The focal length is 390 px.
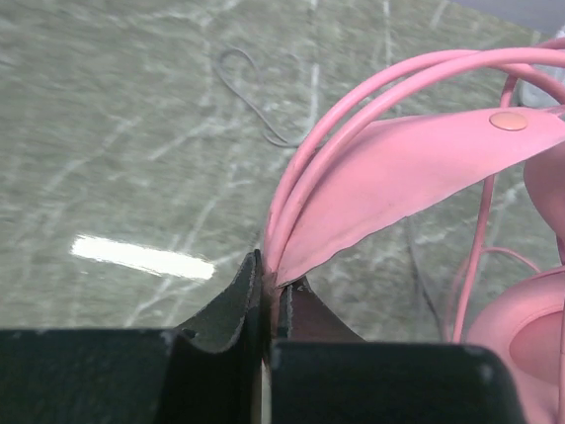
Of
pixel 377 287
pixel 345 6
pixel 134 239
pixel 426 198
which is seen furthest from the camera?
pixel 345 6

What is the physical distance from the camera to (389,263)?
42.1 centimetres

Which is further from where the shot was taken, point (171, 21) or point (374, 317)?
point (171, 21)

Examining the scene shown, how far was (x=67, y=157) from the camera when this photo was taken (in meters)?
0.392

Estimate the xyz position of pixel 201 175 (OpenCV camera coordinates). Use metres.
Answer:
(-0.084, -0.038, 0.411)

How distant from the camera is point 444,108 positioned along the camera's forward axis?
491 mm

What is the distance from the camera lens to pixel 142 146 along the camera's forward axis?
408 millimetres

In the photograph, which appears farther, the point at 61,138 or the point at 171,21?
the point at 171,21

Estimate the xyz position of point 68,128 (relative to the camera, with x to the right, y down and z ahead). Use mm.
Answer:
(-218, -85, 400)

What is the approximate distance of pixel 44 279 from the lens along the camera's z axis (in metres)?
0.359

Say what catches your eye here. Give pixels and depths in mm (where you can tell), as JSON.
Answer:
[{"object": "thin dark cable", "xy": [247, 98]}, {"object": "ear cup", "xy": [532, 345], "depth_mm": 178}]

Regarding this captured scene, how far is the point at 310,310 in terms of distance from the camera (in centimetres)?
8.9

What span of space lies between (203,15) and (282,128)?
0.559 ft

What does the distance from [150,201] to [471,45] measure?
0.472 metres

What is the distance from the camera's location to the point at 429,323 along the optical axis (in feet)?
1.345

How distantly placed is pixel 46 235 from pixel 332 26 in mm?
406

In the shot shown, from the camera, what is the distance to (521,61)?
0.434ft

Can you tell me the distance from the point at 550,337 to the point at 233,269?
10.89 inches
